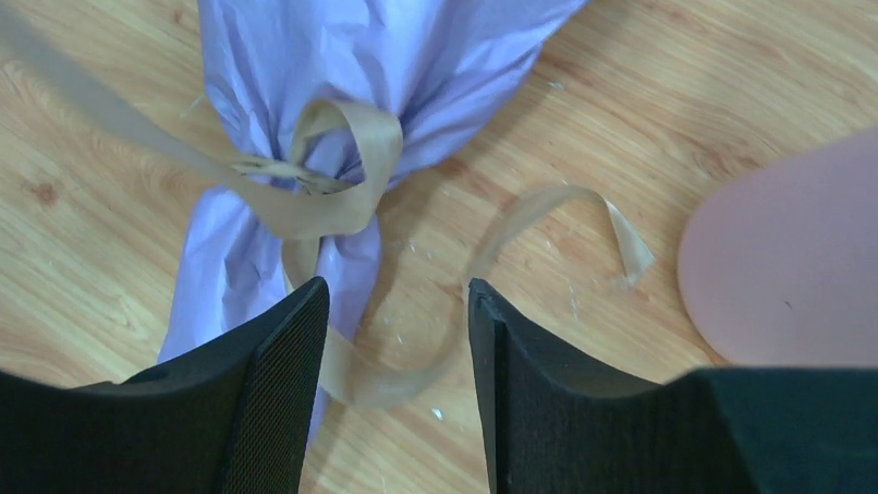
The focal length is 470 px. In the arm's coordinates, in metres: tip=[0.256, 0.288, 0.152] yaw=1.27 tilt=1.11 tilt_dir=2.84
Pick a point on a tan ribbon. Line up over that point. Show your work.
Tan ribbon: at (333, 205)
Where the gripper would land: (406, 317)
Offset right in the picture ~ -0.035 m
Offset up in the picture ~ 0.050 m
Picture right, in the arm's axes = (cos(yaw), sin(yaw)) = (cos(1.27), sin(1.27)) = (0.296, 0.955)
Picture up, in the arm's axes = (-sin(yaw), cos(yaw)) = (-0.955, 0.296)
Move = offset right * picture right + offset up * picture up = -0.035 * (0.296, 0.955) + 0.050 * (-0.955, 0.296) = (-0.058, -0.019) m
Target = tip + move = (0.256, 0.288) + (-0.058, -0.019) = (0.198, 0.269) m
Distance to move = sqrt((-0.058)**2 + (-0.019)**2) = 0.061 m
Lined up to begin with (within 0.02 m)? 0.061 >= 0.02, so no
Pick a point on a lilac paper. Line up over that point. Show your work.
Lilac paper: at (413, 41)
Where the gripper would land: (406, 317)
Offset right in the picture ~ 0.004 m
Offset up in the picture ~ 0.121 m
Picture right, in the arm's axes = (cos(yaw), sin(yaw)) = (cos(1.27), sin(1.27)) = (0.296, 0.955)
Picture up, in the arm's axes = (-sin(yaw), cos(yaw)) = (-0.955, 0.296)
Move = offset right * picture right + offset up * picture up = 0.004 * (0.296, 0.955) + 0.121 * (-0.955, 0.296) = (-0.114, 0.040) m
Target = tip + move = (0.256, 0.288) + (-0.114, 0.040) = (0.142, 0.328) m
Distance to move = sqrt((-0.114)**2 + 0.040**2) = 0.121 m
Lined up to begin with (within 0.02 m)? 0.121 >= 0.02, so no
